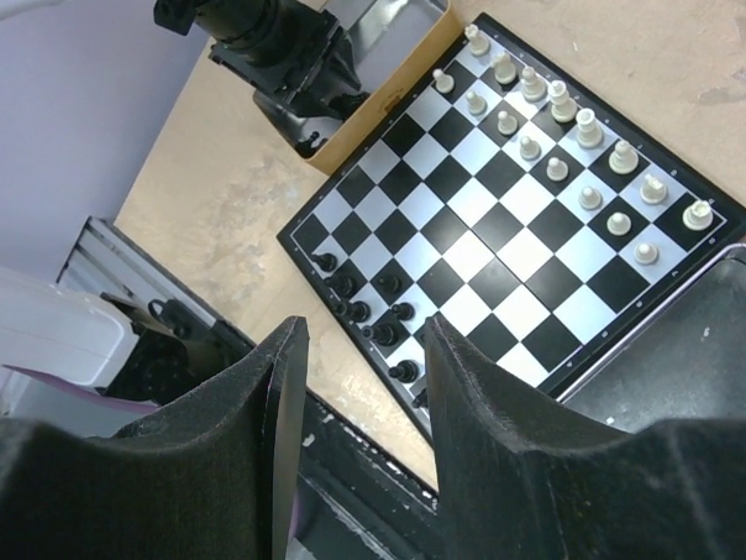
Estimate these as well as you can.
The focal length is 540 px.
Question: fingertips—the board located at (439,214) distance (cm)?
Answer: 32.1cm

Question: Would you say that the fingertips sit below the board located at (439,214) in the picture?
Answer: Yes

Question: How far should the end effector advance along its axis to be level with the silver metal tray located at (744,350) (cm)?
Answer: 9.9cm

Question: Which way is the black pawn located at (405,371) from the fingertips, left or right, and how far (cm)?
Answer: Right: 3.0cm

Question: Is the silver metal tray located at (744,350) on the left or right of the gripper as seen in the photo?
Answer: Right

